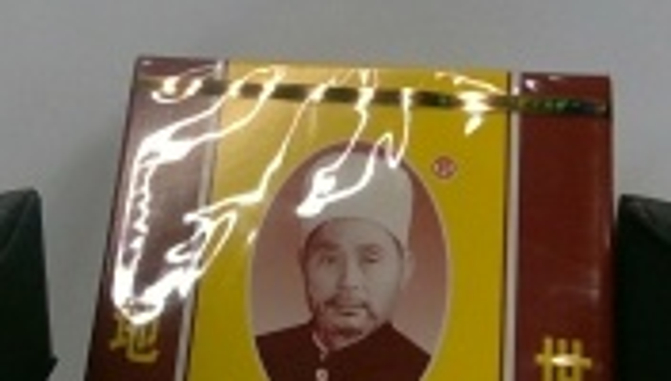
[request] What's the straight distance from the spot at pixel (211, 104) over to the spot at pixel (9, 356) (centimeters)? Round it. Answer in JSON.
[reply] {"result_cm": 4}
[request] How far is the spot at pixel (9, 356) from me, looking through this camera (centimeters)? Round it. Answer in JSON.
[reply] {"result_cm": 8}
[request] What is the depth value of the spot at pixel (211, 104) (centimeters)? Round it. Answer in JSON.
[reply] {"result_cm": 10}
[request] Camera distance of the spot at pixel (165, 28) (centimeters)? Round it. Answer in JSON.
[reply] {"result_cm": 13}
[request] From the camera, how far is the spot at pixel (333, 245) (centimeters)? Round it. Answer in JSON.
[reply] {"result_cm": 10}
